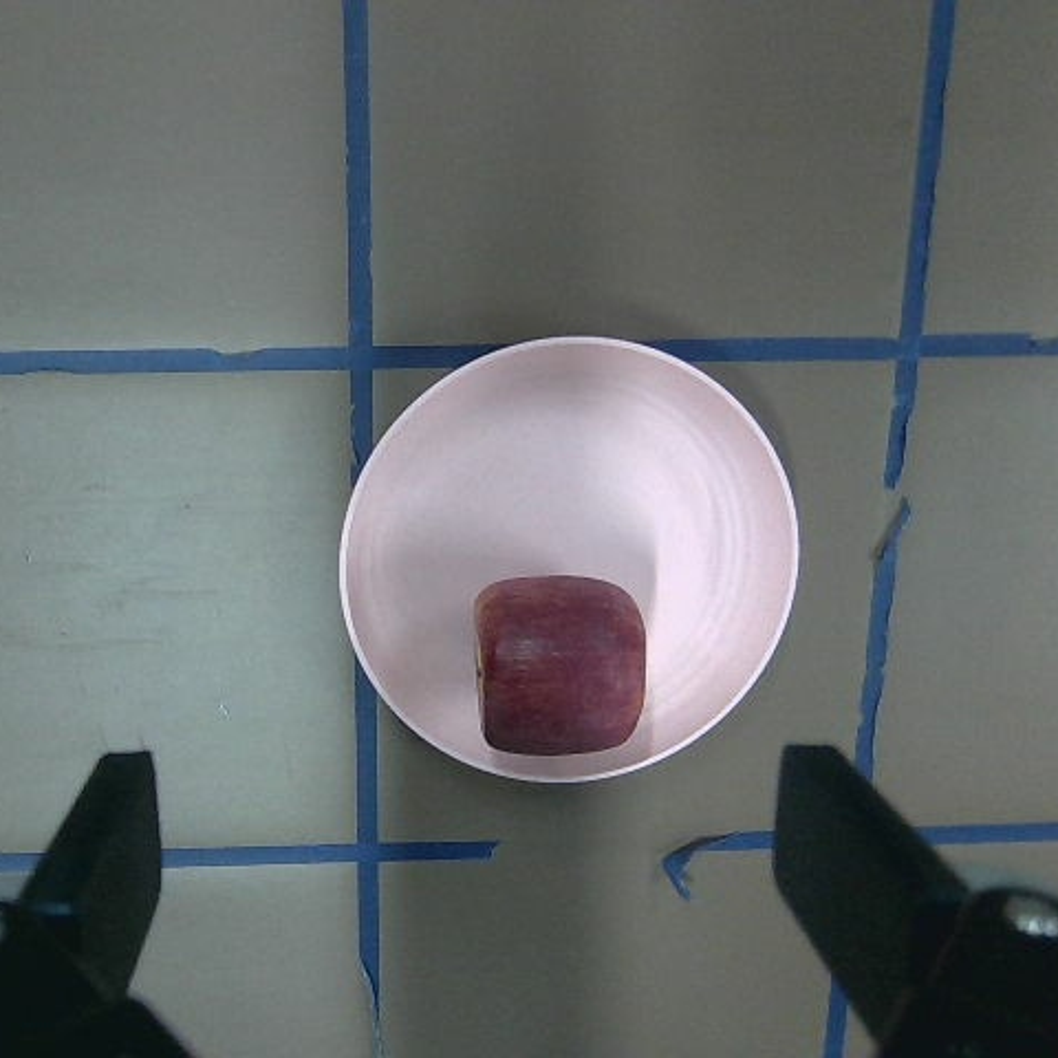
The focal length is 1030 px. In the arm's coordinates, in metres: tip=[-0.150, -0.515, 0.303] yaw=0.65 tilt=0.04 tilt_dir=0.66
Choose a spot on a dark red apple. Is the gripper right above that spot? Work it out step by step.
Dark red apple: at (560, 640)
Where the gripper would land: (402, 477)
Gap right in the image ≈ 0.057 m
Gap up in the image ≈ -0.055 m
Image right, in the arm's axes = (cos(yaw), sin(yaw)) = (cos(0.65), sin(0.65)) = (0.796, 0.605)
Image up, in the arm's axes = (-sin(yaw), cos(yaw)) = (-0.605, 0.796)
Move = gap right × image right + gap up × image up = 0.057 × (0.796, 0.605) + (-0.055) × (-0.605, 0.796) = (0.079, -0.009) m
Goal = tip + move = (-0.150, -0.515) + (0.079, -0.009) = (-0.071, -0.524) m
Length of the move = √(0.079² + (-0.009)²) = 0.080 m
Lined up (within 0.02 m)? 0.080 ≥ 0.02, so no
